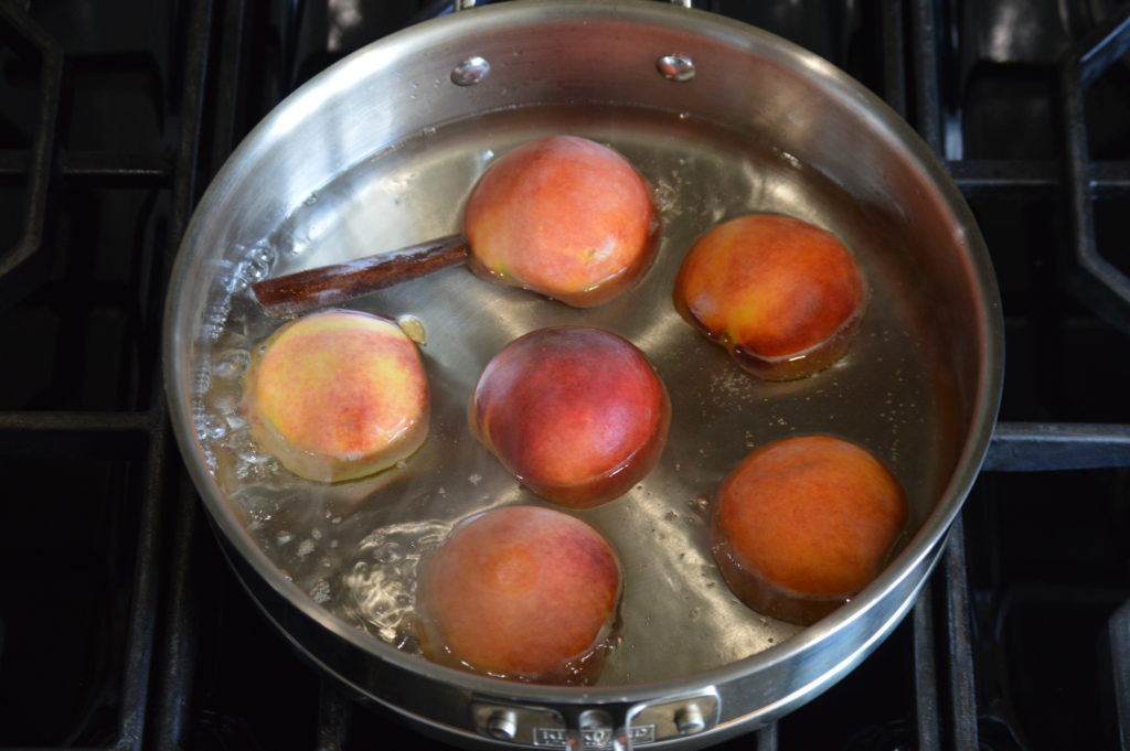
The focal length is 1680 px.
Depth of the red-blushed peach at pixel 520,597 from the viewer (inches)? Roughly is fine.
The camera is 21 in from the red-blushed peach at pixel 520,597.
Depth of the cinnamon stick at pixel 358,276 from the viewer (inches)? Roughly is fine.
The camera is 24 in from the cinnamon stick at pixel 358,276.
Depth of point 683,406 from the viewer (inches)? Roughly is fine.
The camera is 23 in from point 683,406.
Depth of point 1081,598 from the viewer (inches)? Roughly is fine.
The camera is 23 in from point 1081,598.
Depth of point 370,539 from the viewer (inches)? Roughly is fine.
The camera is 22 in from point 370,539.
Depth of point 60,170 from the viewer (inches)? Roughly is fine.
The camera is 25 in from point 60,170.
